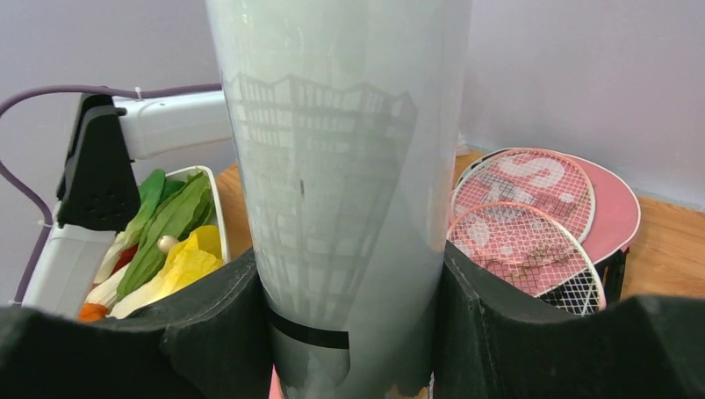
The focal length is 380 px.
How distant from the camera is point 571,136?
63.8 cm

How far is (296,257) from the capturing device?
0.278 ft

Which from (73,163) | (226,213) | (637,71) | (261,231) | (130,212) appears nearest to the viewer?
(261,231)

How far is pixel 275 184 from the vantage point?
0.08 meters

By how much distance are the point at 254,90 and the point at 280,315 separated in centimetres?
5.7

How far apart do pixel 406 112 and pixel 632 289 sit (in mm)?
565

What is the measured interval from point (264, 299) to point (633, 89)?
634 mm

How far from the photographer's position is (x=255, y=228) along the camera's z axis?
3.58 inches

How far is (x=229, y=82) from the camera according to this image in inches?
2.98

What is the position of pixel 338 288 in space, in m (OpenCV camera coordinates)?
(-0.003, 0.020, 0.086)

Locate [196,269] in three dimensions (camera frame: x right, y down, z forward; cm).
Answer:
(-22.3, 10.0, 53.9)

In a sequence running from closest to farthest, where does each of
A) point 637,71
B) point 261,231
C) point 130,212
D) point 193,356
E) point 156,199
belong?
point 193,356, point 261,231, point 130,212, point 637,71, point 156,199

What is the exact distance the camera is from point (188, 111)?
1.283ft

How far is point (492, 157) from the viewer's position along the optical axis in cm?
66.6

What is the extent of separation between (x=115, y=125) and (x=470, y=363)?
1.239 feet

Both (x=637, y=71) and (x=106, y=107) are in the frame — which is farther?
(x=637, y=71)

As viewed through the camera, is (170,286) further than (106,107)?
Yes

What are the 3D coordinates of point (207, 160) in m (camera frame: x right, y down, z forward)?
(-0.345, -0.093, 0.896)

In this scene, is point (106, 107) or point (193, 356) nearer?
point (193, 356)

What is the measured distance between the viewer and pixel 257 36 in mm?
66

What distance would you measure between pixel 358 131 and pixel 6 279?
2.901ft

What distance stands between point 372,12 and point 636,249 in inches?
24.53

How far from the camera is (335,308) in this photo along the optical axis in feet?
0.29
